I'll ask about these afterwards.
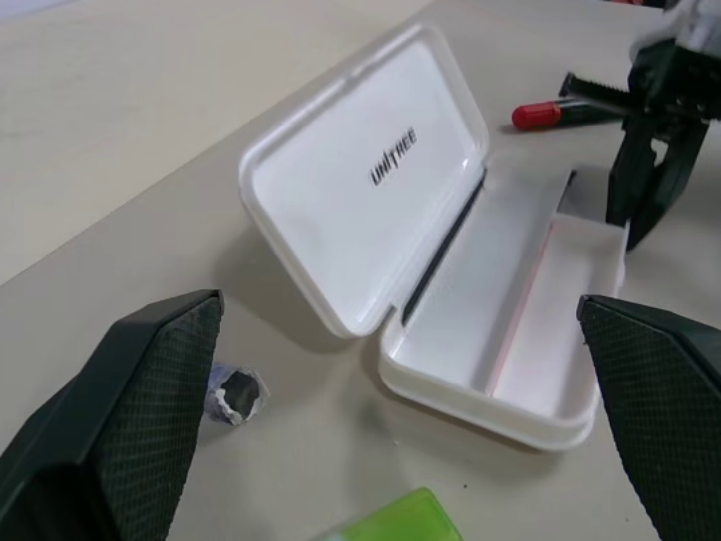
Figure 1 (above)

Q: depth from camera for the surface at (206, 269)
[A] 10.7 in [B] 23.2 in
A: A
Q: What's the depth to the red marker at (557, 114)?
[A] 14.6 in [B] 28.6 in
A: A
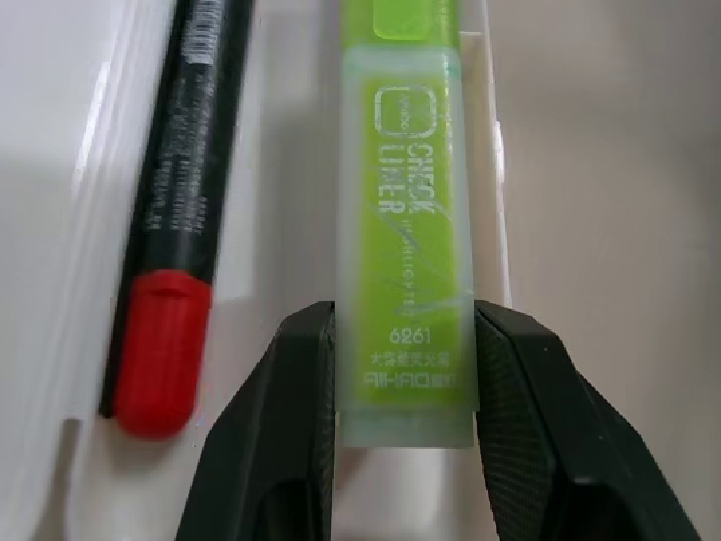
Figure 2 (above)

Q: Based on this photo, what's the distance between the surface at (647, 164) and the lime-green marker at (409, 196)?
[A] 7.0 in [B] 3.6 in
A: B
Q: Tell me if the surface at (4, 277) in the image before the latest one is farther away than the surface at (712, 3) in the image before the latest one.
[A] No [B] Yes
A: B
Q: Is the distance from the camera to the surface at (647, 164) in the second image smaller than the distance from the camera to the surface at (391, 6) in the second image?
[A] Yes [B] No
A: B
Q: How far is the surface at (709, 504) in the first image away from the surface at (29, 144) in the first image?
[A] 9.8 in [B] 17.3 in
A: B
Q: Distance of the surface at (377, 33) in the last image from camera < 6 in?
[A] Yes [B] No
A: A
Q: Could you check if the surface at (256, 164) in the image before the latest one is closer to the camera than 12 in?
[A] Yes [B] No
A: A
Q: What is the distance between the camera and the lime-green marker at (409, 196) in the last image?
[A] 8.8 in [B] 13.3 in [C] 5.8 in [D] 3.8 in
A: D
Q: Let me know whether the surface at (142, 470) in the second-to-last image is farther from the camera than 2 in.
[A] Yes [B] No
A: A
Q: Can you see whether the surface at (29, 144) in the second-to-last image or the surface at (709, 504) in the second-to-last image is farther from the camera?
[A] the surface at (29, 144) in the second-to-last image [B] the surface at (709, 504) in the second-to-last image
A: A
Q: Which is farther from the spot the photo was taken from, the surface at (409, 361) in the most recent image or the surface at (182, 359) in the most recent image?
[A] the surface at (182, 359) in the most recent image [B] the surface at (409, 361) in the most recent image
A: A
